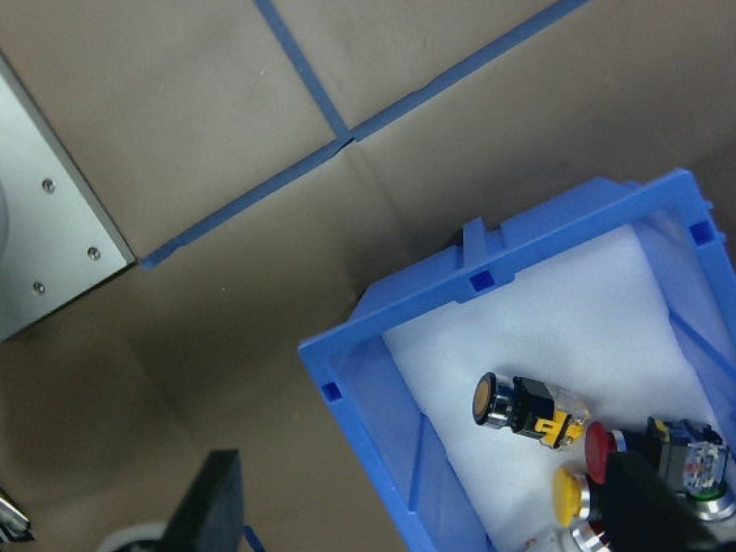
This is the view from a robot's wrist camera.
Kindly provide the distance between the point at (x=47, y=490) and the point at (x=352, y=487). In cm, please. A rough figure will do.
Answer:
About 28 cm.
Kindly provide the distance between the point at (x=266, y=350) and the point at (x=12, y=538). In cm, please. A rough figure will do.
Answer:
About 32 cm.
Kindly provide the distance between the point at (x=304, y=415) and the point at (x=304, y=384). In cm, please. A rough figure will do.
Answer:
About 3 cm.
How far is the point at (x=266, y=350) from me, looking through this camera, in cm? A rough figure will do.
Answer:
About 47 cm.
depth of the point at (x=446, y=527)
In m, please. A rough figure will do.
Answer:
About 0.37 m.
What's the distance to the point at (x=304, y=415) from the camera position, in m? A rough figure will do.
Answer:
About 0.47 m.
